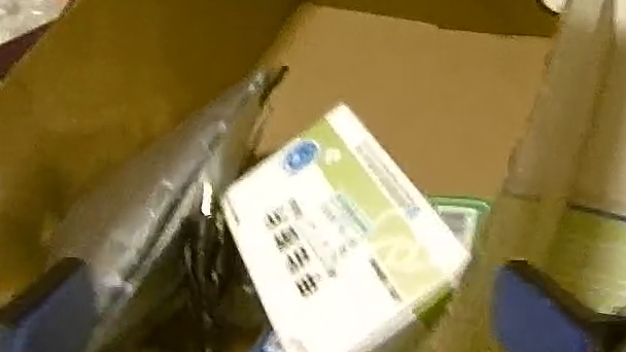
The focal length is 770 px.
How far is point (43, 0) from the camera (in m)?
1.011
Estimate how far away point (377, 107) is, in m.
0.419
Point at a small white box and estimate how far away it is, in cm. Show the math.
Position in the image: (350, 259)
Edges: (267, 316), (425, 199)
Span in the image = √((425 − 267)² + (316 − 199)²) = 197 px
Actual span ≈ 7.0 cm
Distance = focal length × actual span / span in the image = 770 × 7.0 / 197 = 27.4 cm
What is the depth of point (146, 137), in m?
0.385
